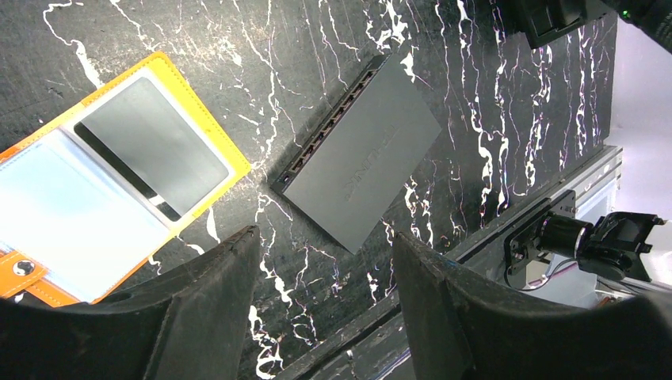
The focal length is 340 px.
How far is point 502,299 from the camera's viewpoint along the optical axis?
72 mm

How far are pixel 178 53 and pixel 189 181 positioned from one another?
88 millimetres

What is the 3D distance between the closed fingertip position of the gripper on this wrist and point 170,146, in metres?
0.145

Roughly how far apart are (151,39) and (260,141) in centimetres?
10.0

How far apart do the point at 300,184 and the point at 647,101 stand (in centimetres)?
69.3

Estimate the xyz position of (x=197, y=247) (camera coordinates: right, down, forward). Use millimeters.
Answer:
(-103, 42, 266)

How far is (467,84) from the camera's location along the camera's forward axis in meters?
0.398

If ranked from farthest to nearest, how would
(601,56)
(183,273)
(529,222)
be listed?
(601,56)
(529,222)
(183,273)

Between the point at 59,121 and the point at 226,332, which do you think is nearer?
the point at 226,332

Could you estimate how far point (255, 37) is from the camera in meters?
0.257

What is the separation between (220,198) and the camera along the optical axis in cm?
26.8

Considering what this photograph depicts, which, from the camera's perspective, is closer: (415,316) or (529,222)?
(415,316)

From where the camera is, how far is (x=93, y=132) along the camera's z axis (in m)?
0.208

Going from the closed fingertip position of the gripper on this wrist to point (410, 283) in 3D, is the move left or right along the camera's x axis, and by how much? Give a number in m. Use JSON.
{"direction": "right", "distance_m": 0.030}

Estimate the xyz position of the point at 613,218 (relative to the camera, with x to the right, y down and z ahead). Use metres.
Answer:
(0.397, 0.036, 0.473)

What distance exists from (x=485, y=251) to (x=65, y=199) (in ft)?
1.589

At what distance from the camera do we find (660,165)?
0.634m

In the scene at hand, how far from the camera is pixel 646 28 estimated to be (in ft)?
0.887

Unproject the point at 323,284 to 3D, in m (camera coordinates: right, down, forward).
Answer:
(-0.006, 0.091, 0.342)

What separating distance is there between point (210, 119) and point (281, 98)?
6.2 centimetres

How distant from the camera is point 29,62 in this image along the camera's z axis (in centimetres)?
19.2

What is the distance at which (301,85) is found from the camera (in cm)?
28.6

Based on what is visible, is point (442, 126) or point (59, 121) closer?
point (59, 121)

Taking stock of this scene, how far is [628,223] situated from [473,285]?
523mm

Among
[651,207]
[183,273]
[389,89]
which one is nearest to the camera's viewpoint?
[183,273]

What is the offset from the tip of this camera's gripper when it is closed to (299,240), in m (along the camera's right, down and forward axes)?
(-0.025, 0.026, 0.166)

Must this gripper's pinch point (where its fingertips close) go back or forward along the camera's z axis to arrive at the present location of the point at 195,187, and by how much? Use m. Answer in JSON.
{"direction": "forward", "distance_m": 0.102}
